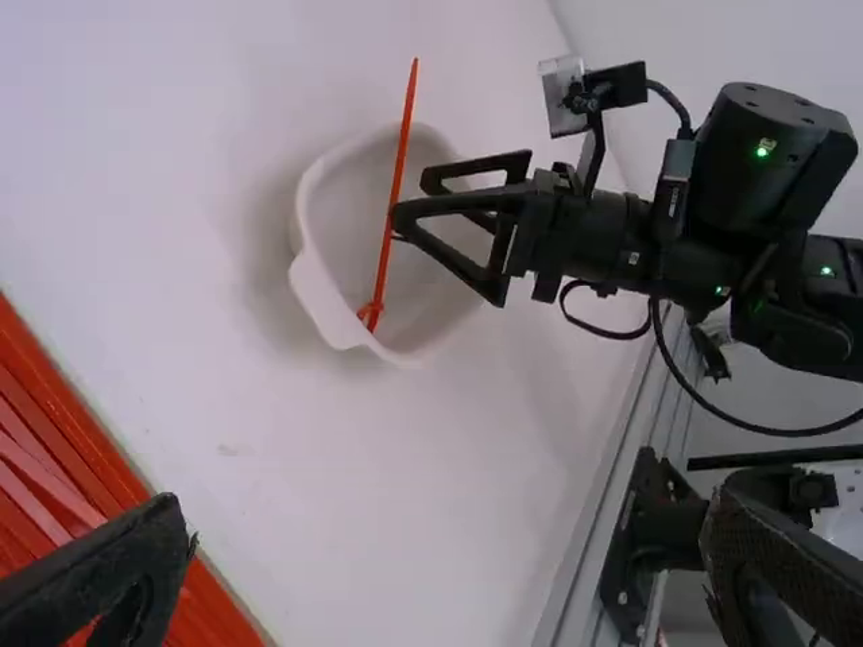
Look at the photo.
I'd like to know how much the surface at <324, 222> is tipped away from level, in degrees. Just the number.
1
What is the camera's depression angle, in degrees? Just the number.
40
